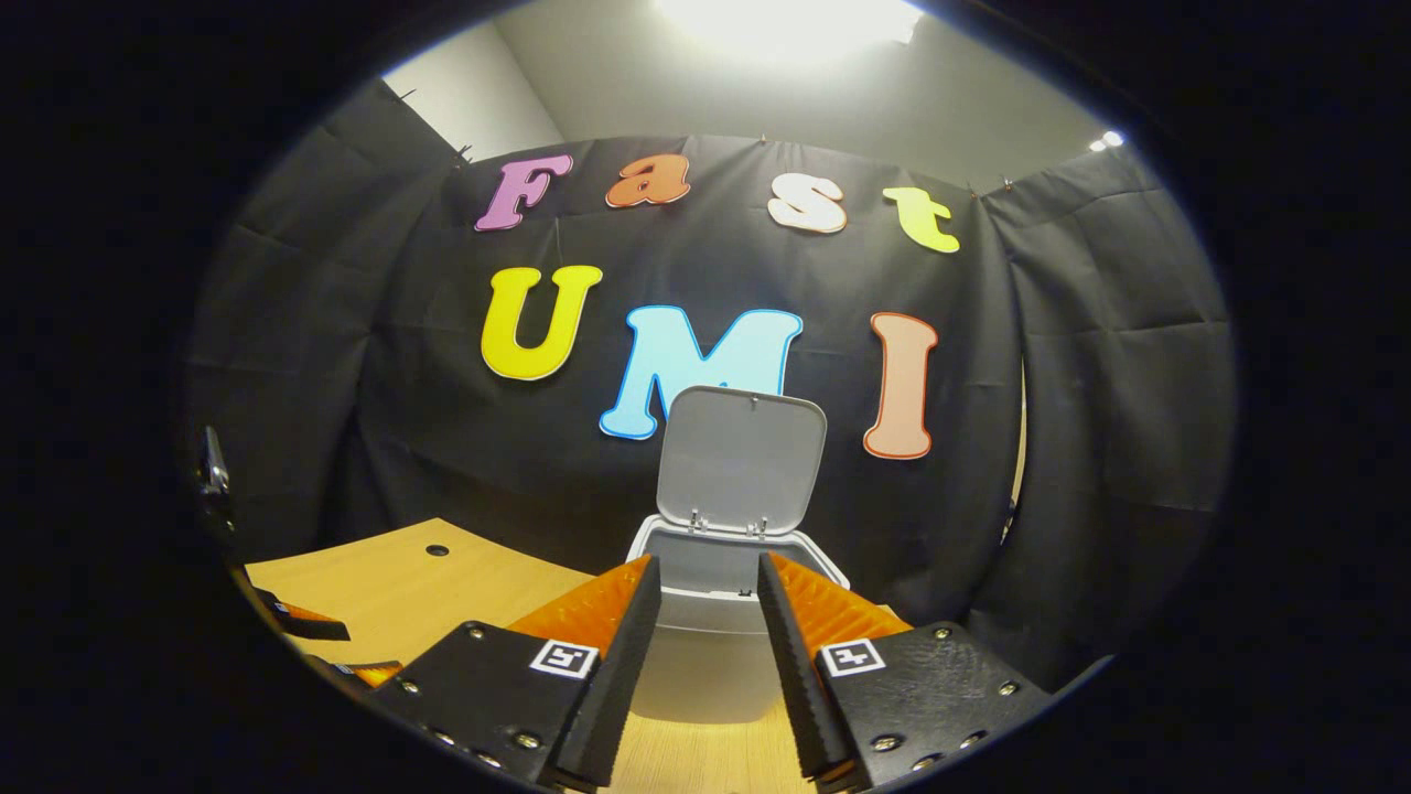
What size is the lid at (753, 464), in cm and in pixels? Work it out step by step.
Actual size ≈ 18.9 cm
Endpoints: (662, 451), (816, 473)
Size in the image = √((816 − 662)² + (473 − 451)²) = 156 px
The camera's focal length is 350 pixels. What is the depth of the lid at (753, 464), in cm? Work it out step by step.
Distance from the camera = focal length × actual size / size in the image = 350 × 18.9 / 156 = 42.4 cm
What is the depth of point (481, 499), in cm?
67.4
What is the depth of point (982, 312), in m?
0.616
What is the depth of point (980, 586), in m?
0.530
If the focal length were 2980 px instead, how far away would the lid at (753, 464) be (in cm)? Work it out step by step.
Distance from the camera = focal length × actual size / size in the image = 2980 × 18.9 / 156 = 361.0 cm
